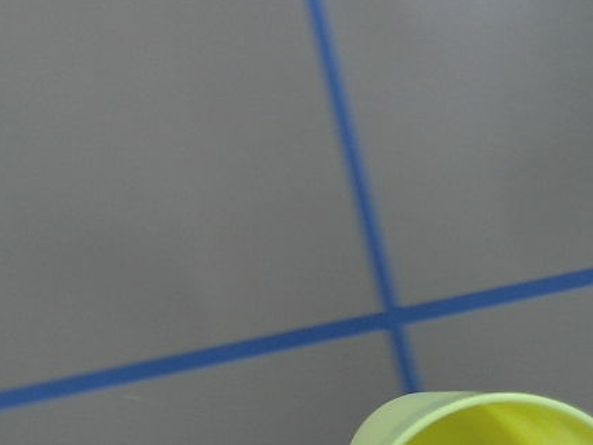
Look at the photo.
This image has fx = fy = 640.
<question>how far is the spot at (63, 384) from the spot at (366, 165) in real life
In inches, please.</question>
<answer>Approximately 9 in.</answer>
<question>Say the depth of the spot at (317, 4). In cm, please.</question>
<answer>It's about 43 cm away.</answer>
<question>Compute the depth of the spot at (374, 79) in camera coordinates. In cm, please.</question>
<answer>The camera is 42 cm from the spot at (374, 79).</answer>
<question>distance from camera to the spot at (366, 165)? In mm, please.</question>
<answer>410 mm, roughly.</answer>
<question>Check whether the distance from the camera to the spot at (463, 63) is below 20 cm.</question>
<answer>no</answer>
